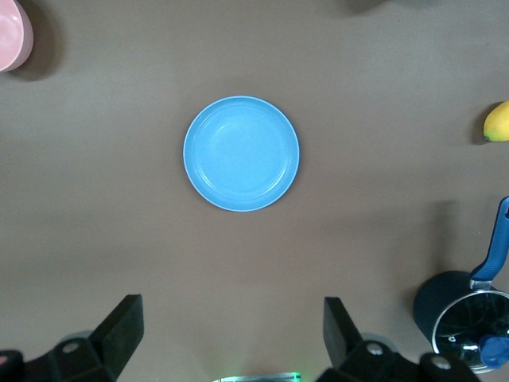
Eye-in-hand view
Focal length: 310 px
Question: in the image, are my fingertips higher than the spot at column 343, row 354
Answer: Yes.

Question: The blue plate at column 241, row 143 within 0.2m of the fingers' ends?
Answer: No.

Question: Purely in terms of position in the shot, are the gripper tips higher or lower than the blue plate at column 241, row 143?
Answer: Lower.

